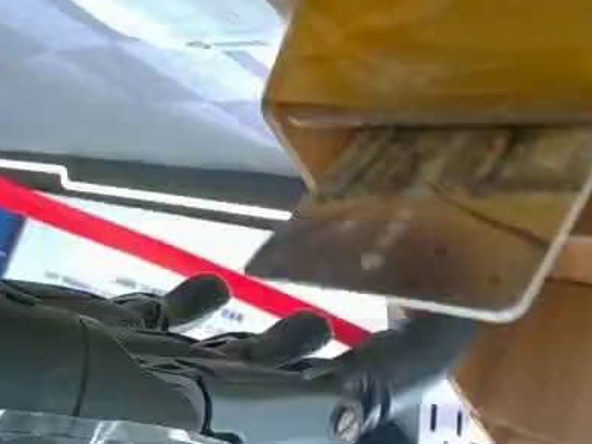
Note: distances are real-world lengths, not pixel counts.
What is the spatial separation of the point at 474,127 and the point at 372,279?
0.123 ft

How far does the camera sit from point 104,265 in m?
4.448

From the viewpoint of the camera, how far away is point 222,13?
0.644ft

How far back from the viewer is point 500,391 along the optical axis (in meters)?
0.219

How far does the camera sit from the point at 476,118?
0.378ft

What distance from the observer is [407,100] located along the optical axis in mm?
124

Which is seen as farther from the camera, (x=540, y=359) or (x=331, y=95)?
(x=540, y=359)

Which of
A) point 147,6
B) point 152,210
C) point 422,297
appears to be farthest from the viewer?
point 152,210

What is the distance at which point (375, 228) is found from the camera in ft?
0.357

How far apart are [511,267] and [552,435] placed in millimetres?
139

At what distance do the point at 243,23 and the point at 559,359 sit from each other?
143 mm

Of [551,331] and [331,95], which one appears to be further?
[551,331]

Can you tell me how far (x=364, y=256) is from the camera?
0.343 feet

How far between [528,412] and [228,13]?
0.155 m

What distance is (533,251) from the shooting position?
0.088 metres

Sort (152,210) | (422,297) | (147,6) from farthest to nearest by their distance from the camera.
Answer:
(152,210) → (147,6) → (422,297)

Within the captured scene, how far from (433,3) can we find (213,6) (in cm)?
8.7

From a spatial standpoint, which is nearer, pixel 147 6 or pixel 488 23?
pixel 488 23

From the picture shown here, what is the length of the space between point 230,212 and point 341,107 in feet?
12.513

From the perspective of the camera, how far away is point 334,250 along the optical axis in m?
0.110

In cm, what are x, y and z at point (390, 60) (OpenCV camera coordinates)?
(1.9, -3.2, 12.9)

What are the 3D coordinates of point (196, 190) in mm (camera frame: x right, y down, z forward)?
(-613, -199, 4091)

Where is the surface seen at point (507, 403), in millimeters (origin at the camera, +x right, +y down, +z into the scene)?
(68, 58, 216)
